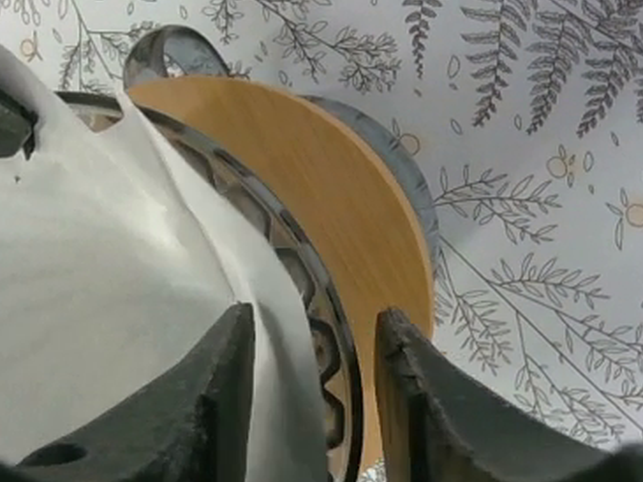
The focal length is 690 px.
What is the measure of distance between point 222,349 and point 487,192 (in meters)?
0.172

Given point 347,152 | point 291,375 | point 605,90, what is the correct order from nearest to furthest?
1. point 291,375
2. point 347,152
3. point 605,90

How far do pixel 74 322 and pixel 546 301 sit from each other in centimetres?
18.3

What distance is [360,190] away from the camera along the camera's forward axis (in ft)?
0.548

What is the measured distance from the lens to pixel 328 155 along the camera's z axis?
16.7 centimetres

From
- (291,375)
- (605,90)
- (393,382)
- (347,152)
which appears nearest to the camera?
(393,382)

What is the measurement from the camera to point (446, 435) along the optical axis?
0.080 meters

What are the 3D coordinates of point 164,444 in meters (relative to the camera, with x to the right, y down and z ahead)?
(-0.018, 0.023, 0.078)

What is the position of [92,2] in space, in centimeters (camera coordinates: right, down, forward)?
(-9.7, -10.1, 29.0)

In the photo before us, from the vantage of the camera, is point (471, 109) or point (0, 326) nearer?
point (0, 326)

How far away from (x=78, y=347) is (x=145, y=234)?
0.030 meters

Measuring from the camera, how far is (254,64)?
278 mm

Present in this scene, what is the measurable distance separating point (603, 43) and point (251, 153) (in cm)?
14.9

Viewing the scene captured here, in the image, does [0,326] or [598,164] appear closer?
[0,326]

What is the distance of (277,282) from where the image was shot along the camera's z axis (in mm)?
130

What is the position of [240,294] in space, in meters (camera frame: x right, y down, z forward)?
(-0.016, 0.011, 0.138)

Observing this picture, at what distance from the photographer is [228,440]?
0.300 feet

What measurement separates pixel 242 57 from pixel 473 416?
8.66 inches

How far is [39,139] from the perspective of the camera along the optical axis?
12.9 cm

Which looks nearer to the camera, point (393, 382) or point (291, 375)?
point (393, 382)

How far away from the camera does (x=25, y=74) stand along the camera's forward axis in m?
0.123

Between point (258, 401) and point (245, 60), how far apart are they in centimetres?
18.1

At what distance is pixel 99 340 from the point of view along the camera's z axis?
0.490 ft
